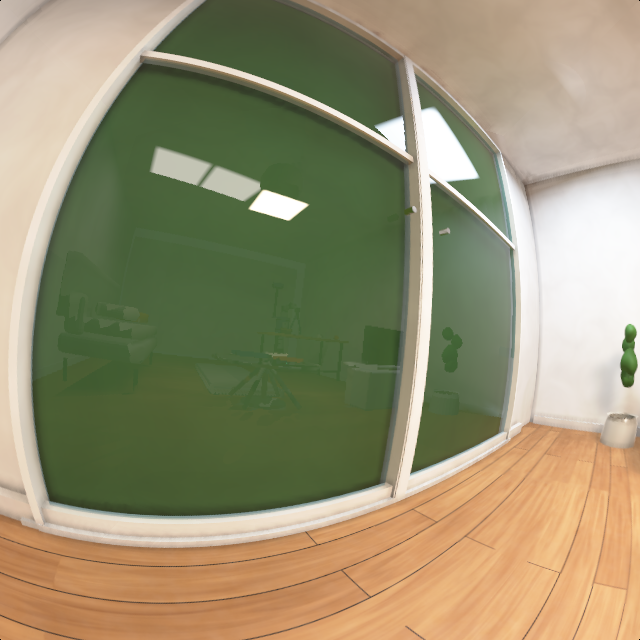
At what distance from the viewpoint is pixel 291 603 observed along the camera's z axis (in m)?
0.39

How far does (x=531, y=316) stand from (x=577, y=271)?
0.77 m

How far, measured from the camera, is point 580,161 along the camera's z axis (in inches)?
60.88

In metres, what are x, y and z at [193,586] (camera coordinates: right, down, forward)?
(-0.304, 0.640, 0.375)

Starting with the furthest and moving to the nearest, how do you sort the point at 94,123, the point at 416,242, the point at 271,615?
the point at 416,242 → the point at 94,123 → the point at 271,615

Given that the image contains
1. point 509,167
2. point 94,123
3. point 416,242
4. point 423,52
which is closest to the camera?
point 94,123

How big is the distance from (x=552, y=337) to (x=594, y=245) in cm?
107.0

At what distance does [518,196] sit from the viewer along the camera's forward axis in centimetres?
210.4

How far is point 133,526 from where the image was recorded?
463 mm

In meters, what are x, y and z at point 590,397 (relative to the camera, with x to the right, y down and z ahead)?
(2.536, 0.727, 1.571)

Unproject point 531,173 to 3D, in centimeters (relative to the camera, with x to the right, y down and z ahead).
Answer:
(237.9, -164.8, 209.2)

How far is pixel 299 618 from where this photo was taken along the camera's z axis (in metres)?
0.34

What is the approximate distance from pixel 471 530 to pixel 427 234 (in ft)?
3.85

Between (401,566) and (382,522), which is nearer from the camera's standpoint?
(401,566)

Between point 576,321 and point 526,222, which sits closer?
point 576,321

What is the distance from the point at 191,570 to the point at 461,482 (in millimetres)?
1220

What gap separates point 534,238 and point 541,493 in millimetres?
2636

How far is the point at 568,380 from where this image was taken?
1816 millimetres

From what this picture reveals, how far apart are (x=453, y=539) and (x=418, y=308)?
86.9cm

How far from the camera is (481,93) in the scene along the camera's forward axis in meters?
1.37

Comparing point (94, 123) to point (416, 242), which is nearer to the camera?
point (94, 123)

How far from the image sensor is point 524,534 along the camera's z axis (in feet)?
1.81

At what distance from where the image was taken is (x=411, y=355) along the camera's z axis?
99.0 centimetres
